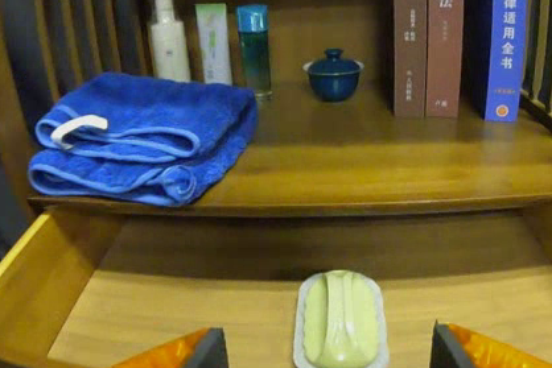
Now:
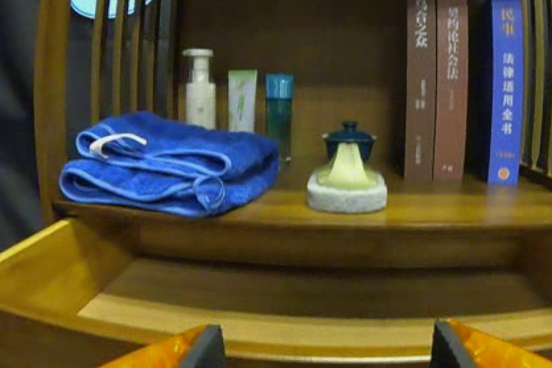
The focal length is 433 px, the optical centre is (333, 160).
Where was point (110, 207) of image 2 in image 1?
[84, 199]
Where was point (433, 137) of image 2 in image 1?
[425, 71]
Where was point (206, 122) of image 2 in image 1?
[176, 67]
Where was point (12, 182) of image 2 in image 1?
out of view
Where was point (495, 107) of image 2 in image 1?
[495, 39]
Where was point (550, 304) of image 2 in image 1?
[547, 260]
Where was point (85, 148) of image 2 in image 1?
[46, 138]
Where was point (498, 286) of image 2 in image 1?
[496, 234]
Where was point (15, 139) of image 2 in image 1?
out of view
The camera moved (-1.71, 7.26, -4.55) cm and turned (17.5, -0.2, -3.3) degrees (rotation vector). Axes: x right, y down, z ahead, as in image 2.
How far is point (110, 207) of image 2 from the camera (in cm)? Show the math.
In image 1: (84, 199)
Lens distortion: too large to triangulate
Estimated depth ≈ 34.6 cm
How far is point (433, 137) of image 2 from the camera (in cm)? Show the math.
In image 1: (425, 71)
Lens distortion: too large to triangulate
Estimated depth ≈ 51.4 cm
